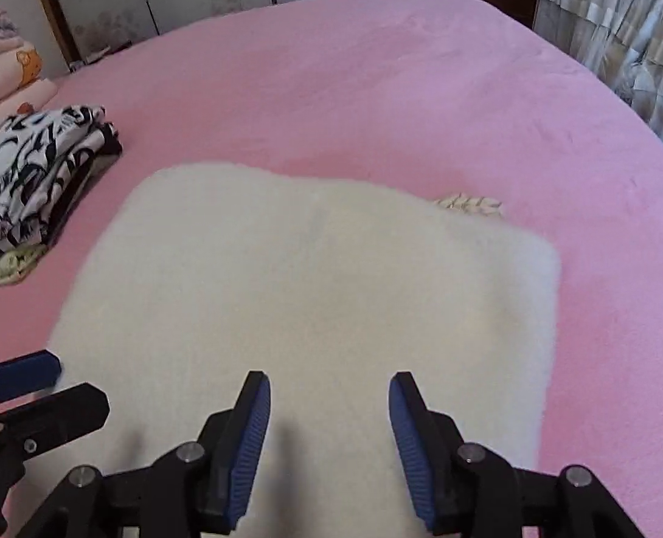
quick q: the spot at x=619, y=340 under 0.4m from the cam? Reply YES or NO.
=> YES
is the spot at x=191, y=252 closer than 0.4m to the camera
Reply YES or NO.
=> YES
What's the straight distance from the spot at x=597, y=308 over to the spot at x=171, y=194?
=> 0.304m
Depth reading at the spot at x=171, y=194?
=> 0.249m
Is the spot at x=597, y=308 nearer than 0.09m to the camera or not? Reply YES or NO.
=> NO
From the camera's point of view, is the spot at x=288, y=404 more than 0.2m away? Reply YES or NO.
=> NO
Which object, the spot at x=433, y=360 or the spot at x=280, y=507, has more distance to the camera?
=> The spot at x=433, y=360
